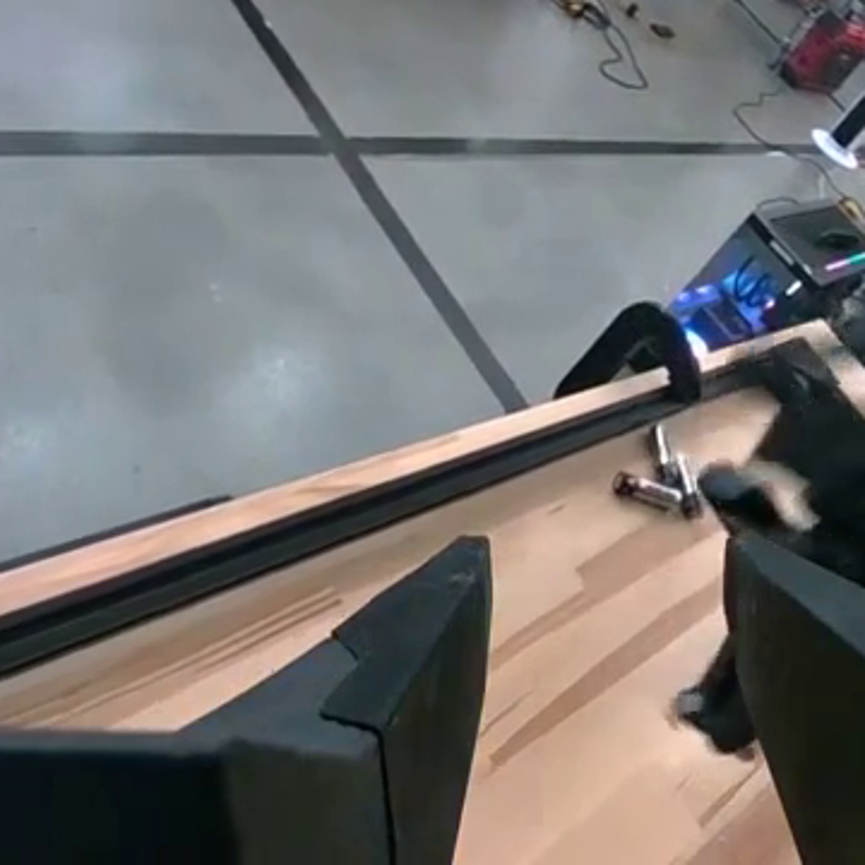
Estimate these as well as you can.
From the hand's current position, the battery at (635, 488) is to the right.
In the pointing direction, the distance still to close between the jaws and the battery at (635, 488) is 40.7cm.
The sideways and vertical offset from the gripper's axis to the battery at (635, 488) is 5.0cm to the right and 16.4cm down.
